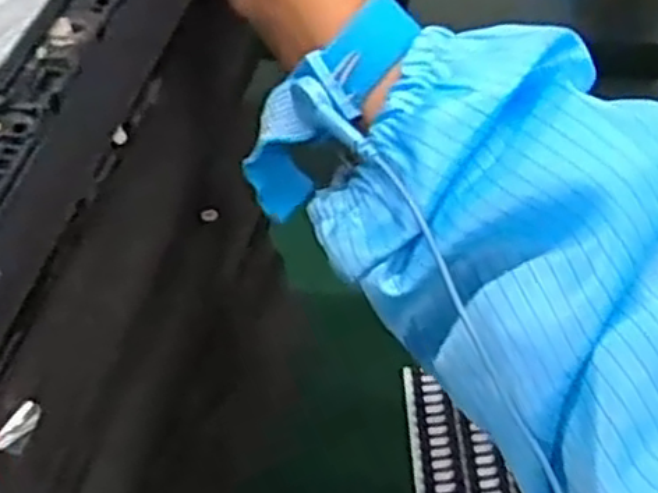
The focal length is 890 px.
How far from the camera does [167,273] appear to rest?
0.327 m

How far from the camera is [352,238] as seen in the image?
0.275m

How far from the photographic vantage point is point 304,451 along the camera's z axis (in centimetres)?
41.7

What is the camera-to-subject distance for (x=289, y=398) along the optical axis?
1.382ft

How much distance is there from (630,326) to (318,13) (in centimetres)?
13.7

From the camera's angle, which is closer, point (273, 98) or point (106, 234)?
point (106, 234)

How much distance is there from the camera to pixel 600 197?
0.752 feet

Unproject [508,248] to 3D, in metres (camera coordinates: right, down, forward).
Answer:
(0.051, 0.001, 0.249)

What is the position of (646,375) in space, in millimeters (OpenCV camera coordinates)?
(84, 35, 226)

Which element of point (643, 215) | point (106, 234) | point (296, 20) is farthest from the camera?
point (296, 20)

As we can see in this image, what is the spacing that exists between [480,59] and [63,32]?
0.114 metres

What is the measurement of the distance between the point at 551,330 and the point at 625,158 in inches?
2.01

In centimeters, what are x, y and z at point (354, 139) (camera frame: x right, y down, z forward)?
(0.9, -3.2, 27.1)

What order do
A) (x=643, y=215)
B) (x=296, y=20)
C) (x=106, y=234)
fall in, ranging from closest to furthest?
(x=643, y=215) < (x=106, y=234) < (x=296, y=20)

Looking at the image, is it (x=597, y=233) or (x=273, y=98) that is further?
(x=273, y=98)

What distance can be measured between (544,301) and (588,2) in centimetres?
134.6

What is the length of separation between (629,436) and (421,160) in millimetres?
96

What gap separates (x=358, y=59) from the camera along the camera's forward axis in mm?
276

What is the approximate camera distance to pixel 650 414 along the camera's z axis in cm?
22.3

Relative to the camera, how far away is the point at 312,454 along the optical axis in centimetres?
41.6

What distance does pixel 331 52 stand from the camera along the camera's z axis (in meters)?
0.278

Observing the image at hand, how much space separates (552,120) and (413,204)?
0.047 metres
